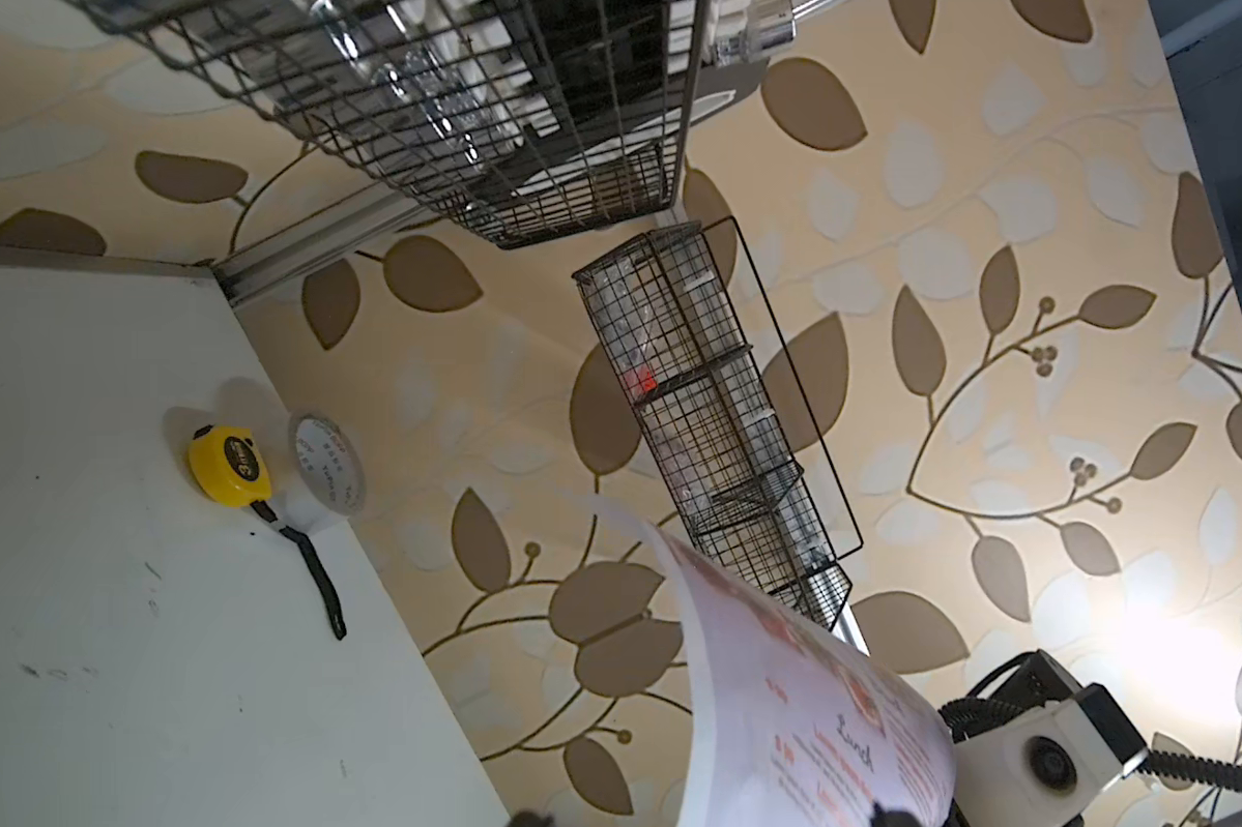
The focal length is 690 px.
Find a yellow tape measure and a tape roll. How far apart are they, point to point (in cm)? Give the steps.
Yellow tape measure: pixel (227, 464), depth: about 51.5 cm
Tape roll: pixel (324, 464), depth: about 60.1 cm
Gap in the image plane: about 2.4 cm
Depth gap = 60.1 - 51.5 = 8.6 cm
Total distance = sqrt(gap in the image plane^2 + depth gap^2) = sqrt(2.4^2 + 8.6^2) = 8.9 cm
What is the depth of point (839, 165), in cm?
71.2
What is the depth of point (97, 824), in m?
0.358
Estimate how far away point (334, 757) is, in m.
0.532
